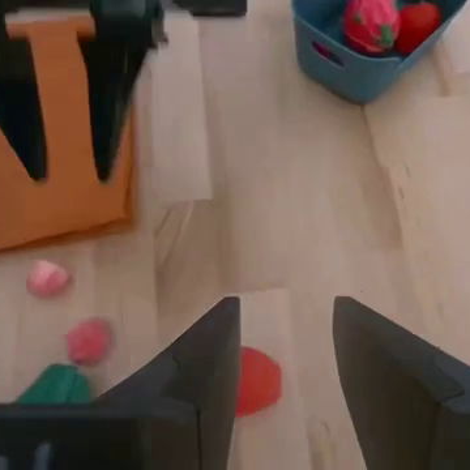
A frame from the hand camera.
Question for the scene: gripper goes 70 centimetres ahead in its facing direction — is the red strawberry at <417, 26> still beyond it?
No
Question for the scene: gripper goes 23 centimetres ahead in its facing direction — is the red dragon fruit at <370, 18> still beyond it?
Yes
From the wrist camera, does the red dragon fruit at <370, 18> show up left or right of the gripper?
Aligning the TCP with the red dragon fruit at <370, 18> requires a shift to the right.
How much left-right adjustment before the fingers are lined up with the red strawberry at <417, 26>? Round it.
The left/right gap between the gripper fingers and the red strawberry at <417, 26> measures 5 inches right.
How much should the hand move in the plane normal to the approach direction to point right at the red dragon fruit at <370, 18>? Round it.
In gripper coordinates, pointing the fingers straight at the red dragon fruit at <370, 18> calls for a shift of 3 inches right and 4 inches up.
